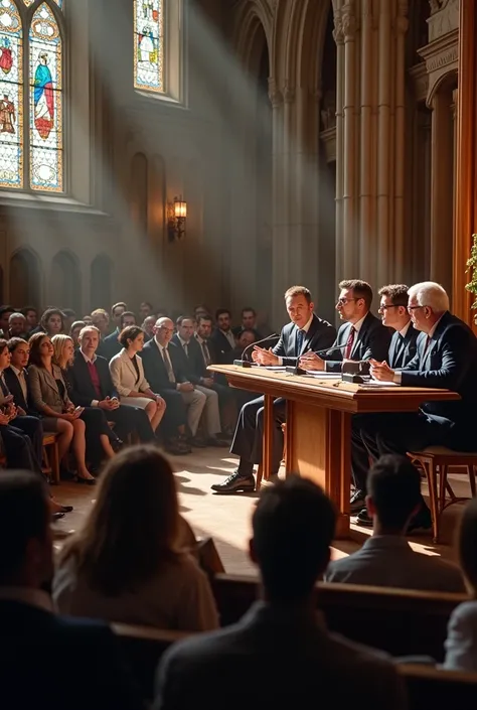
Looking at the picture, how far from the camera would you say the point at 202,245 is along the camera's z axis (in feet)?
51.5

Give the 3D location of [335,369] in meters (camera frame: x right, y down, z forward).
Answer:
(0.69, 0.10, 6.11)

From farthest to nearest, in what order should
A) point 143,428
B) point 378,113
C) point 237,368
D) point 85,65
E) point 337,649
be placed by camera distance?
point 85,65
point 378,113
point 143,428
point 237,368
point 337,649

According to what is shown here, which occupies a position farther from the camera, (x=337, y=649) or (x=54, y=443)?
(x=54, y=443)

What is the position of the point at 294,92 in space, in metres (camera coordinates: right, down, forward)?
(0.92, -4.31, 14.13)

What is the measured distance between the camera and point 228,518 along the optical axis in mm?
5988

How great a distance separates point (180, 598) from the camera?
2039 mm

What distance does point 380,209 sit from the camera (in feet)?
38.2

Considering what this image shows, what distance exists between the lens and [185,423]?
30.3 feet

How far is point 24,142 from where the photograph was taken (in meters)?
13.9

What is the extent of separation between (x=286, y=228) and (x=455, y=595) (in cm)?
1248

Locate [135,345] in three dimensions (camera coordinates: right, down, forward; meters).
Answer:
(-0.99, -0.09, 8.30)

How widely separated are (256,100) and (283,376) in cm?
1106

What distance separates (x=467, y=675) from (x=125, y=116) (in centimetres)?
1414

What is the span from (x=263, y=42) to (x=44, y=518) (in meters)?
15.2

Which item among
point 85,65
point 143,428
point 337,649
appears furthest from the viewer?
point 85,65

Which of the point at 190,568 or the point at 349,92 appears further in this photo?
the point at 349,92

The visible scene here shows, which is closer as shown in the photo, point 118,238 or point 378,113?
point 378,113

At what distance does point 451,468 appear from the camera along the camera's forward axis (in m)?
6.26

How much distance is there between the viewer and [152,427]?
8.38m

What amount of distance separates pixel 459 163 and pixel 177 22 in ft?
30.8

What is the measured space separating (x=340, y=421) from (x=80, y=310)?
30.8 ft

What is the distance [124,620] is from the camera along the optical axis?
2.03m
